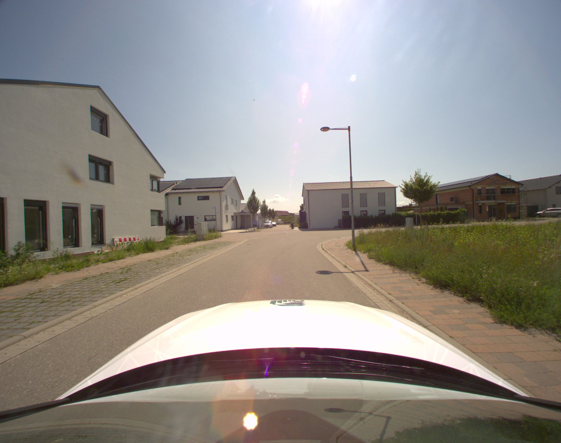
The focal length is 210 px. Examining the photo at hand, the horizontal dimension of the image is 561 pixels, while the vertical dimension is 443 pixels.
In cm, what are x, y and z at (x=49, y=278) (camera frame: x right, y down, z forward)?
(-638, 155, 571)

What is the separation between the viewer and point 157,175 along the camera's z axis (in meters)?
17.5

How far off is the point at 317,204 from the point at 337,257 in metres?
24.8

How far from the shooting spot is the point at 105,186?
12633 millimetres

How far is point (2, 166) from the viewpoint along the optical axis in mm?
8151

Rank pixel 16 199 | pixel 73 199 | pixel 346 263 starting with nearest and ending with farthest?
pixel 346 263 < pixel 16 199 < pixel 73 199

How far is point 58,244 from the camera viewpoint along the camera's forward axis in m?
9.99

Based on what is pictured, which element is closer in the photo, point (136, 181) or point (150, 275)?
point (150, 275)

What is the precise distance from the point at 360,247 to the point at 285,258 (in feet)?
13.5

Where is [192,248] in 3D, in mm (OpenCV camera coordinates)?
(-5260, 1587, 12050)

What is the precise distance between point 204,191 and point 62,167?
20.4 m

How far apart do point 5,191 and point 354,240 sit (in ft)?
50.0

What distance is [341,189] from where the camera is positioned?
32.9m

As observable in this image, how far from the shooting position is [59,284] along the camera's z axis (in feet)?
16.6

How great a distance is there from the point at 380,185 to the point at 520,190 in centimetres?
3134

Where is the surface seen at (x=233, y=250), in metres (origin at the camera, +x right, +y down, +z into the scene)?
(-2.72, 1.58, 11.25)

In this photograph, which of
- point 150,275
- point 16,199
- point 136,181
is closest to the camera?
point 150,275

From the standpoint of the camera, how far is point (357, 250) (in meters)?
10.2

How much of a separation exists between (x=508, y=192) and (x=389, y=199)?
22.2 metres

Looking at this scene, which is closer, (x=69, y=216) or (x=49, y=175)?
(x=49, y=175)

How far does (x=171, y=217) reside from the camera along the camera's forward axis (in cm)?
3137

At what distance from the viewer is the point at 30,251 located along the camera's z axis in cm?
871

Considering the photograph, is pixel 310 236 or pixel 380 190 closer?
pixel 310 236
